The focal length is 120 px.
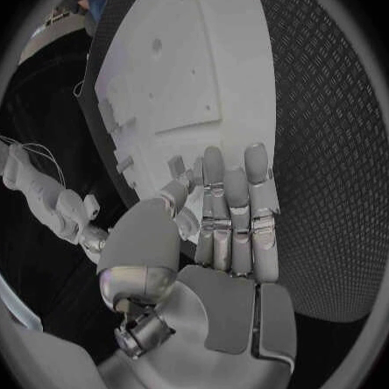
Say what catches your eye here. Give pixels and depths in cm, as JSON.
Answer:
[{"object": "board", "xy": [182, 67], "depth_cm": 9.0}]

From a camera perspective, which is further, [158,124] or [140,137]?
[140,137]

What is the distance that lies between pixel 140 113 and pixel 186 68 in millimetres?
111

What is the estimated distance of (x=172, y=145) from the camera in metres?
0.152

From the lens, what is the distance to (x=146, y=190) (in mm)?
284

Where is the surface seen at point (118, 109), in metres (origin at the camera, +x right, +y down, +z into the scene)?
(-0.142, -0.127, 0.172)

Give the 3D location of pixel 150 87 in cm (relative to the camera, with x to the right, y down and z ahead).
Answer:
(-5.6, -11.0, 12.3)

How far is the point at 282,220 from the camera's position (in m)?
0.123

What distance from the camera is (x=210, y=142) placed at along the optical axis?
119mm

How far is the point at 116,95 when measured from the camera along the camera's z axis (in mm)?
158

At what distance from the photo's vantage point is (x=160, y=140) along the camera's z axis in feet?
0.566

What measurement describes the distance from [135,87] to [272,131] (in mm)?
183

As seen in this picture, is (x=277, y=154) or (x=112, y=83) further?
(x=112, y=83)

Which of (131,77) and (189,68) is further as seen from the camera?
(131,77)

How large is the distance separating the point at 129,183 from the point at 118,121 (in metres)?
0.158

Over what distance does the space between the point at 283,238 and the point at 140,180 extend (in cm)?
30.4

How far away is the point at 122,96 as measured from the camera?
0.154 metres

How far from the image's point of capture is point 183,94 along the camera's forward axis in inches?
4.16
